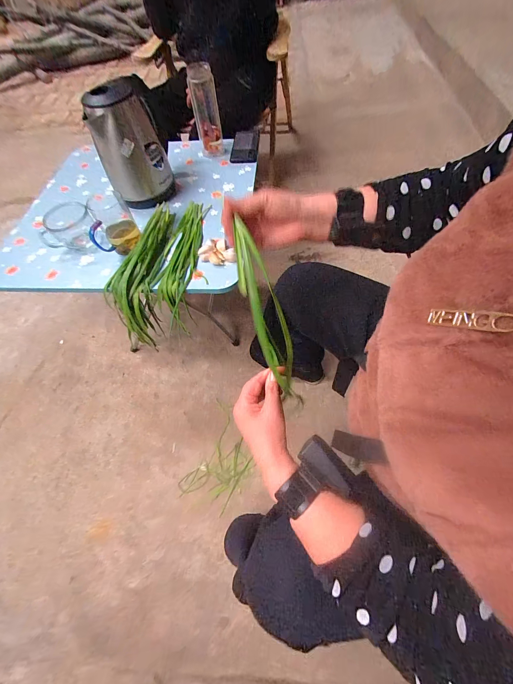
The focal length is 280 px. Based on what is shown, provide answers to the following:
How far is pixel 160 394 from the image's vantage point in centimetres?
97.7

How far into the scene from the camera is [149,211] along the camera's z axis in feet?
2.271

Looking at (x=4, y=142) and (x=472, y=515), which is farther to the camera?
(x=4, y=142)

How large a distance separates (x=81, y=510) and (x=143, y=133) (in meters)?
0.966

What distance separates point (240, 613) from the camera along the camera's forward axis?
0.666 m

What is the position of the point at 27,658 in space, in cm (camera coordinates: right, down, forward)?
(-52.1, 72.1, 64.4)

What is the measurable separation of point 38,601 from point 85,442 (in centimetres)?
37.6

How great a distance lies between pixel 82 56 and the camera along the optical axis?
171.2cm

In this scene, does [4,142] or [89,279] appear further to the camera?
[4,142]

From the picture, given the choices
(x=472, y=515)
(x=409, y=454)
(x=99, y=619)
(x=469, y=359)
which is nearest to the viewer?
(x=472, y=515)

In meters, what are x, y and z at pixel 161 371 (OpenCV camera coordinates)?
(-0.340, 0.106, 1.012)

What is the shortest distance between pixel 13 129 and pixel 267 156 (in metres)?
1.416

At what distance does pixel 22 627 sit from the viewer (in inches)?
26.42

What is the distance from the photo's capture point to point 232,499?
2.618 feet

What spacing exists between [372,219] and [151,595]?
37.12 inches

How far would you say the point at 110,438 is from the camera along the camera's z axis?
0.894 meters

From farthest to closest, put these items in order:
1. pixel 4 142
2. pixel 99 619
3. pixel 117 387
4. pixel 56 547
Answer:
pixel 4 142
pixel 117 387
pixel 56 547
pixel 99 619

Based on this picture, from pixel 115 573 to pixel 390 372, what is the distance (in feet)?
2.870

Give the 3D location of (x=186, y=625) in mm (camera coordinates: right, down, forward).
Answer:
(-165, 667, 665)

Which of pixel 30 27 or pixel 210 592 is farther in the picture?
pixel 30 27

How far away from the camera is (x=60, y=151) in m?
1.636

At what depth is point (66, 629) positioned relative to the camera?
2.202 feet

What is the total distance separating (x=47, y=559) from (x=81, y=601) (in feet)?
0.460
